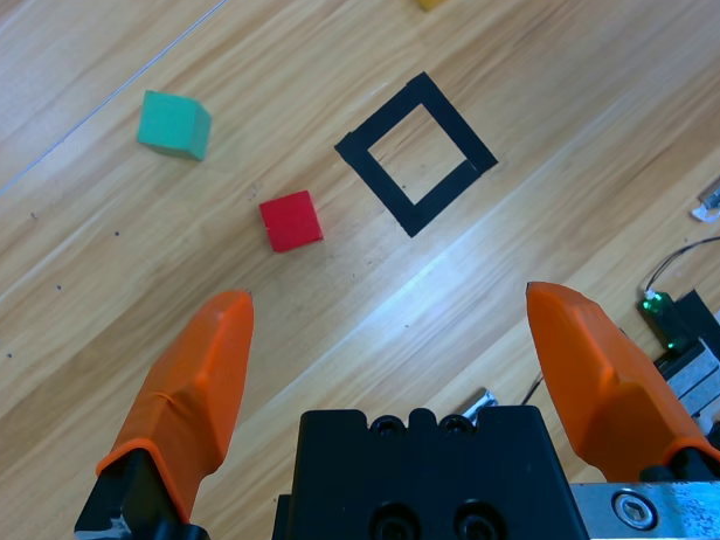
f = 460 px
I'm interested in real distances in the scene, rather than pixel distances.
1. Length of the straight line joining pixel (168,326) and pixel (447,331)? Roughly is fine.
0.24 metres
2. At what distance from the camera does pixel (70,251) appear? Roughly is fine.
0.39 metres
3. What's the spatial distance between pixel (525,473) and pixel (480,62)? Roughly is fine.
0.40 metres
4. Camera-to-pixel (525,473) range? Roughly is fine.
0.07 metres
